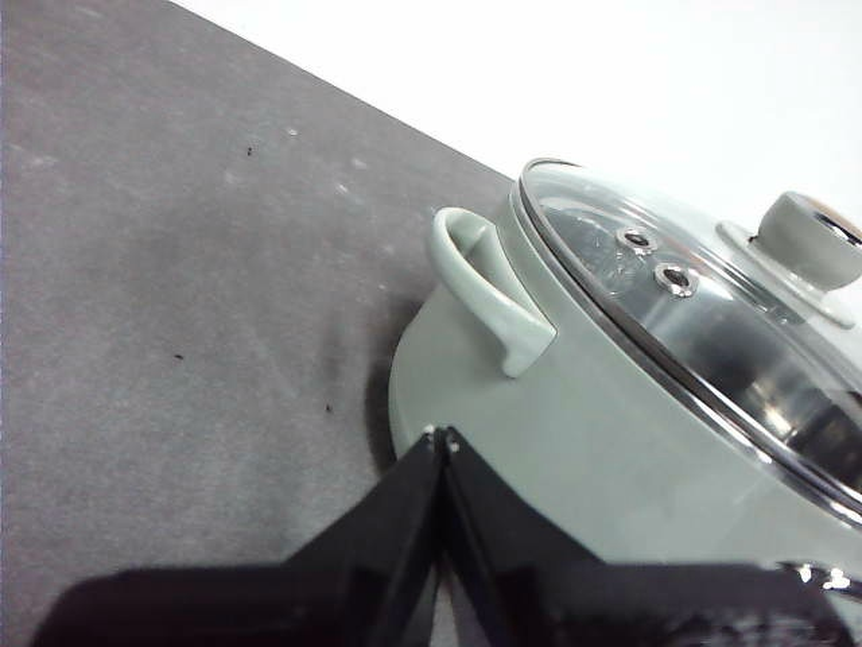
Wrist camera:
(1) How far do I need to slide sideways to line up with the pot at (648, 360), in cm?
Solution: 6.5 cm right
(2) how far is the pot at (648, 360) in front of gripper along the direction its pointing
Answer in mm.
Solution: approx. 62 mm
